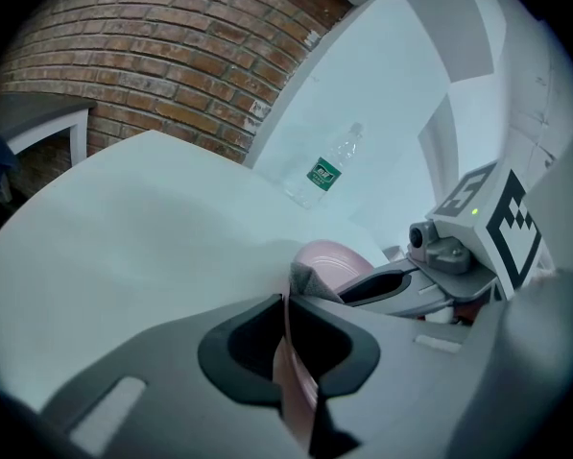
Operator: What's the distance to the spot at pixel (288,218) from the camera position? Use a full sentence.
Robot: Seen from the camera, the spot at pixel (288,218) lies at a depth of 27.6 centimeters.
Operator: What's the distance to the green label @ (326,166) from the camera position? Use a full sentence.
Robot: Seen from the camera, the green label @ (326,166) lies at a depth of 29.5 centimeters.
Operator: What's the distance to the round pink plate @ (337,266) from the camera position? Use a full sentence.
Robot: Seen from the camera, the round pink plate @ (337,266) lies at a depth of 22.2 centimeters.
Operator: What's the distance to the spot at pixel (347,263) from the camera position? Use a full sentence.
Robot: Seen from the camera, the spot at pixel (347,263) lies at a depth of 23.2 centimeters.
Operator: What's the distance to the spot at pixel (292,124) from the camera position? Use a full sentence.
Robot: Seen from the camera, the spot at pixel (292,124) lies at a depth of 29.4 centimeters.
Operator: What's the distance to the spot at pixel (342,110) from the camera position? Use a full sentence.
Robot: Seen from the camera, the spot at pixel (342,110) lies at a depth of 28.7 centimeters.
